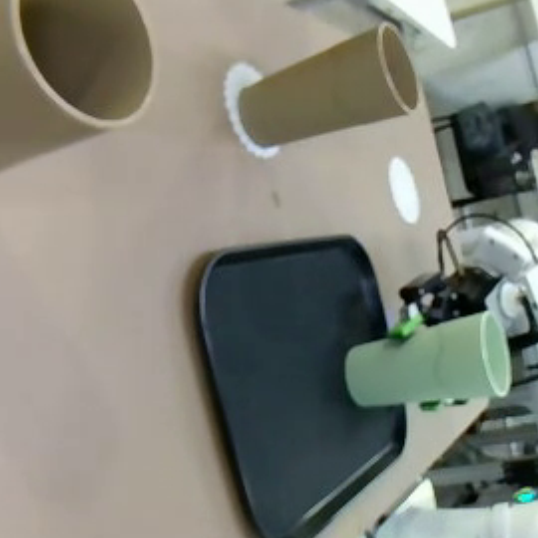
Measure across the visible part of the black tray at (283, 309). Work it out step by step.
Actual span ≈ 26.1 cm
Edges: (276, 246), (331, 517)
Apparent span = √((331 − 276)² + (517 − 246)²) = 277 px
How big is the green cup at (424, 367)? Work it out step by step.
Actual span ≈ 17.5 cm
Edges: (346, 383), (509, 351)
Apparent span = √((509 − 346)² + (383 − 351)²) = 166 px
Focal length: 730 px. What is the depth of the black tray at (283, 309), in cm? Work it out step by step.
Distance from the camera = focal length × actual span / apparent span = 730 × 26.1 / 277 = 68.8 cm
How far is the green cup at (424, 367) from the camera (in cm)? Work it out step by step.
Distance from the camera = focal length × actual span / apparent span = 730 × 17.5 / 166 = 77.0 cm
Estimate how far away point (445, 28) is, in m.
1.494
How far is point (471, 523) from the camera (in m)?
1.097
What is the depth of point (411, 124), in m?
1.118
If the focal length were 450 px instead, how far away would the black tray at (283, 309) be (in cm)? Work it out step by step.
Distance from the camera = focal length × actual span / apparent span = 450 × 26.1 / 277 = 42.4 cm
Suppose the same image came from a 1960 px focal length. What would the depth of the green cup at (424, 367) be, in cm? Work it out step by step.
Distance from the camera = focal length × actual span / apparent span = 1960 × 17.5 / 166 = 206.6 cm
